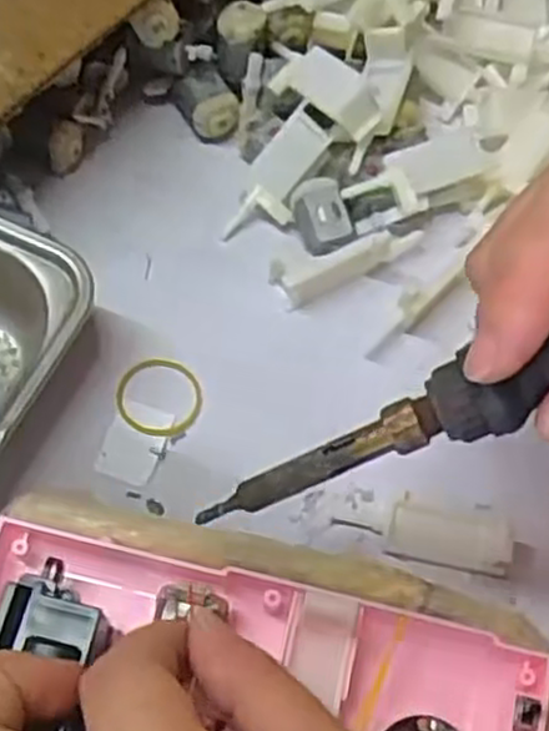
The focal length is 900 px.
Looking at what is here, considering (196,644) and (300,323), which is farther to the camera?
(300,323)

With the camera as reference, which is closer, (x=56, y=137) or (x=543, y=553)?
(x=543, y=553)

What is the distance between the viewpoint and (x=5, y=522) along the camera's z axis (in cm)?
25.5

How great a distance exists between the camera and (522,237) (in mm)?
194

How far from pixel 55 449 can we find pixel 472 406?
0.16 m

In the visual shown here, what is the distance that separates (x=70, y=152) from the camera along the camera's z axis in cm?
35.5

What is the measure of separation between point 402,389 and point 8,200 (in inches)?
6.33

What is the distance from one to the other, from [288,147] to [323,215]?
35 millimetres

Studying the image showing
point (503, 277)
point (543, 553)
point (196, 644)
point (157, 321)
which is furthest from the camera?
point (157, 321)

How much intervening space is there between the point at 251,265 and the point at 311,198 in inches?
1.30

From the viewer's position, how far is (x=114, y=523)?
0.26 meters

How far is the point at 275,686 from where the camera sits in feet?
0.68

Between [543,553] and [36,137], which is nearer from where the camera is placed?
[543,553]

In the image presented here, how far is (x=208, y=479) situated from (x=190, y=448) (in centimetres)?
1.3

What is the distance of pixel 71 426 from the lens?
0.31 metres

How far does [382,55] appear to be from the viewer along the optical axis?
36.8cm

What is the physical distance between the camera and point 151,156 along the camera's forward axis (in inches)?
14.80

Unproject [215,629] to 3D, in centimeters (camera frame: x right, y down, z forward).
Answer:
(-1.5, 6.7, 22.2)

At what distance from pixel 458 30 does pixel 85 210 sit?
163 millimetres

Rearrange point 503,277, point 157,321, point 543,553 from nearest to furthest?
point 503,277
point 543,553
point 157,321

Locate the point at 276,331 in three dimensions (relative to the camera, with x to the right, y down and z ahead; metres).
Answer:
(0.000, -0.012, 0.338)

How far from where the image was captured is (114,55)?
13.91 inches

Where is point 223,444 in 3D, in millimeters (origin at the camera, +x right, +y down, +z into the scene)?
(-18, 28, 317)
